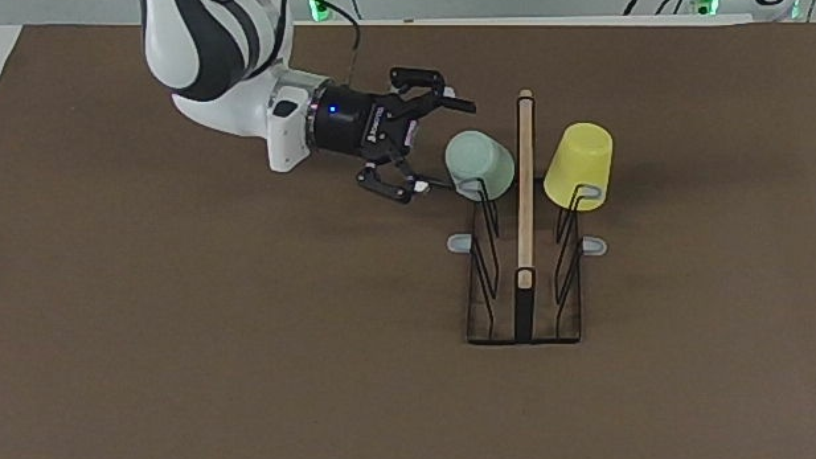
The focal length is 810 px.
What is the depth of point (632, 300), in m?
0.98
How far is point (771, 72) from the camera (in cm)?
119.8
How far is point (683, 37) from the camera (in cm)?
124.3
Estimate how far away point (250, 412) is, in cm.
89.0
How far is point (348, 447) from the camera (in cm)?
87.1
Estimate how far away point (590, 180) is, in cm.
93.1
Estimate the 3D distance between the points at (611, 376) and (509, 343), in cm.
12.2
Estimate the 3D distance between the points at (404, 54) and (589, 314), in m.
0.49
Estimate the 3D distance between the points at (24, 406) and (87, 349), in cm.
8.3
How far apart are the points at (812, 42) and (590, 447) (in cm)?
71.5
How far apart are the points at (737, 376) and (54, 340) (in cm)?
78.4
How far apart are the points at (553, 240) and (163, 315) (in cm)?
47.6
